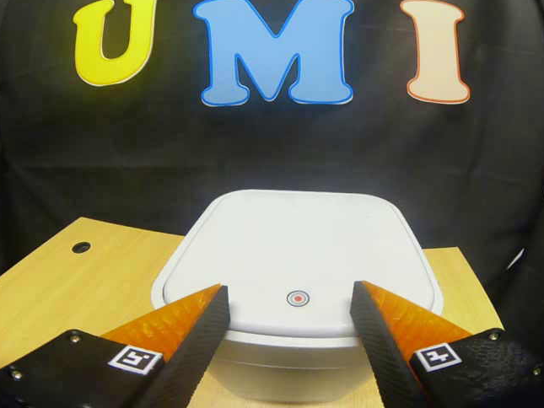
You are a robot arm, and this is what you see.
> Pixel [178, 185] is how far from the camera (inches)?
about 24.7 inches
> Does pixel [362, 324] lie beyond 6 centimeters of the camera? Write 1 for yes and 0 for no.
1
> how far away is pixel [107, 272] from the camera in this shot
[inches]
about 19.5 inches
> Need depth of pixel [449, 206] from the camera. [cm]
about 59.0 centimeters
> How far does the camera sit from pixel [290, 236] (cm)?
about 23.5 centimeters
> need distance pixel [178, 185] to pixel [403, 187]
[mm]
about 541 millimeters
